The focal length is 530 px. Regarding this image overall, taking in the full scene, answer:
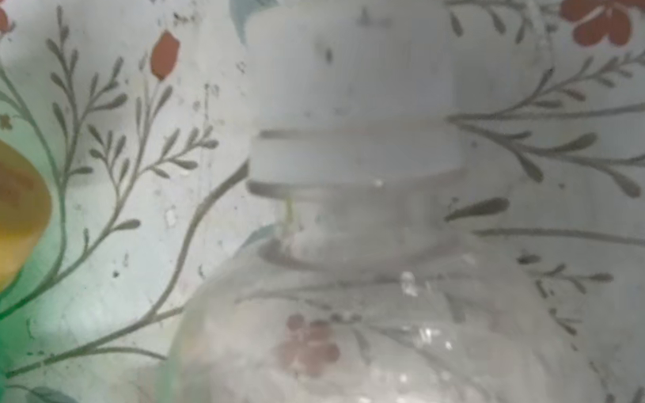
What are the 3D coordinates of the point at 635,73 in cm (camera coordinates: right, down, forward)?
(5.9, -2.2, 9.3)

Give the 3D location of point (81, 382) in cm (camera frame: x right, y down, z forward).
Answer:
(-6.2, 4.4, 14.9)

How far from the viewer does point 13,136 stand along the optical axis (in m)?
0.142

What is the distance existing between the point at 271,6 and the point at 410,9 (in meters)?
0.030

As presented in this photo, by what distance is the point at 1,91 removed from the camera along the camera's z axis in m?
0.141

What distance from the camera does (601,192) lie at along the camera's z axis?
3.87 inches

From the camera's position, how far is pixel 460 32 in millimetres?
103

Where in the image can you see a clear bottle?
(366,397)

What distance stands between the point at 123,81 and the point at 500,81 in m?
0.085

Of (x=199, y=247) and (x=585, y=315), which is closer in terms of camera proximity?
(x=585, y=315)

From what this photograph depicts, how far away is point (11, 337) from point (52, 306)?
1.7 centimetres

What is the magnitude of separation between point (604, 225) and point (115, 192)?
0.363 feet

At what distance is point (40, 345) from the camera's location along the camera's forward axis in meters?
0.151

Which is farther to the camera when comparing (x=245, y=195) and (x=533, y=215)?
(x=245, y=195)

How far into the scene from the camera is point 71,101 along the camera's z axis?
0.442ft

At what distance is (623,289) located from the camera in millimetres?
100

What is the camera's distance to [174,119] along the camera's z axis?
0.415ft
